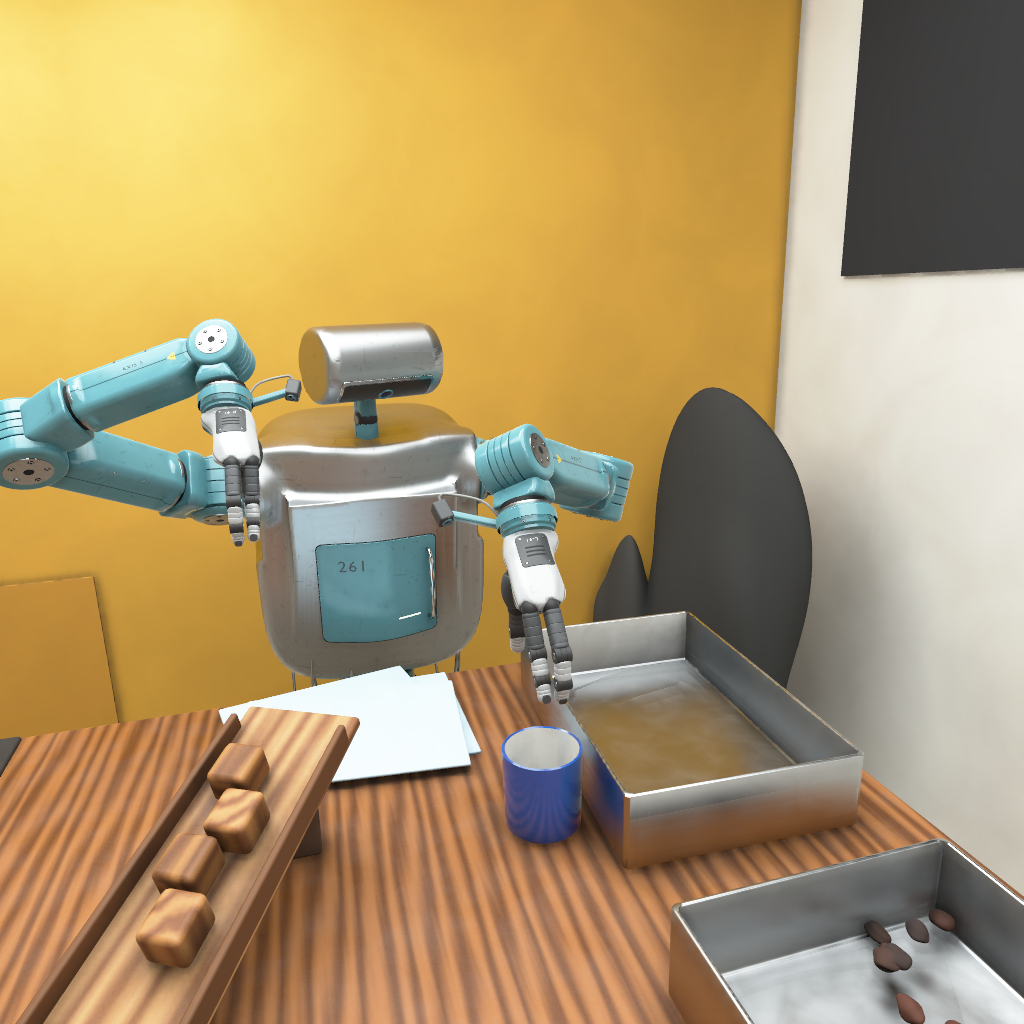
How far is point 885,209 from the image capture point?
1.811 meters

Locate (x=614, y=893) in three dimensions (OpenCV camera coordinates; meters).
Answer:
(0.103, 0.382, 0.790)

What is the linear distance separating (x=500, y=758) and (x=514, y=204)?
4.669ft

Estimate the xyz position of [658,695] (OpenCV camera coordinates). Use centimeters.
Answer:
(21.5, 27.0, 116.2)

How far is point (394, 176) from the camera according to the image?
73.21 inches

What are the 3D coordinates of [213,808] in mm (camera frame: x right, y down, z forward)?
(-267, 265, 706)

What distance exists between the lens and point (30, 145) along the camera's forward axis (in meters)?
1.647

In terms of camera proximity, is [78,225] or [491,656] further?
[491,656]

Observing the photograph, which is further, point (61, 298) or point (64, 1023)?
point (61, 298)

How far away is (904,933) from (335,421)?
40.91 inches

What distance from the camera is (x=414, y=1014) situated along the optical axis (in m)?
0.662

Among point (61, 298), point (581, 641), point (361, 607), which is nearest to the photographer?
point (581, 641)

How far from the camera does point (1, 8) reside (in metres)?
1.578

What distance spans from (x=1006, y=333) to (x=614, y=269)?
91.6 cm

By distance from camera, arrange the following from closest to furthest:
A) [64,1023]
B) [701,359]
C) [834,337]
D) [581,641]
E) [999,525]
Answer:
1. [64,1023]
2. [581,641]
3. [999,525]
4. [834,337]
5. [701,359]

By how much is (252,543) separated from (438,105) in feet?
3.748

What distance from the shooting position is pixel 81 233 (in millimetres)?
1711

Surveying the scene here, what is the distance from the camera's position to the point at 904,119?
1733 millimetres

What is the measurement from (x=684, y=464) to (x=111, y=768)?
139.8cm

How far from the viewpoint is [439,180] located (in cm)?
189.0

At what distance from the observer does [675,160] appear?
2039 mm

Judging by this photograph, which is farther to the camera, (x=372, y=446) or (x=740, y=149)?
(x=740, y=149)

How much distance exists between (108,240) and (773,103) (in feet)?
5.504
